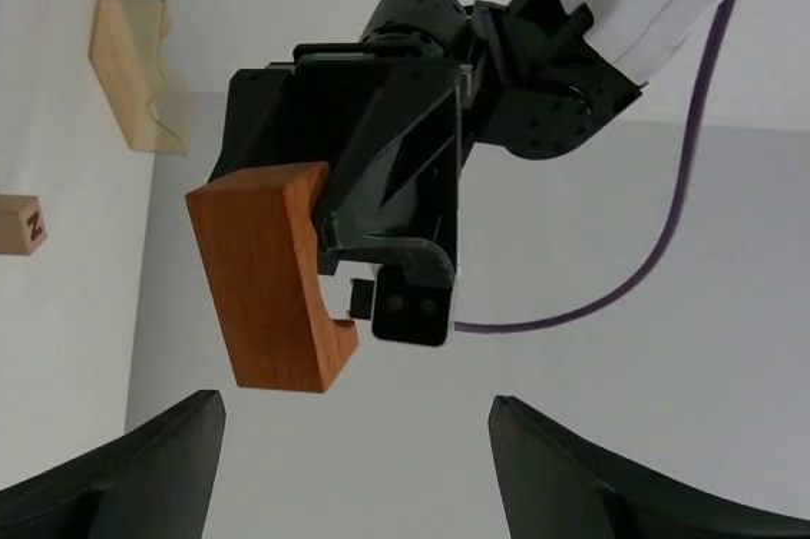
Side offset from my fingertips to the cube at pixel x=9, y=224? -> 8.4 in to the left
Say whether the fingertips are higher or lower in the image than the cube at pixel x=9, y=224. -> lower
